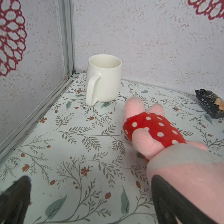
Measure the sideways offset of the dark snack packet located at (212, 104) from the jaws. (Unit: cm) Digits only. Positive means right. 28.1
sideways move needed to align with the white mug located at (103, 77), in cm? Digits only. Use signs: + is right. 1.9
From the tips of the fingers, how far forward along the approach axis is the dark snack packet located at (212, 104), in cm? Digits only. 20.8
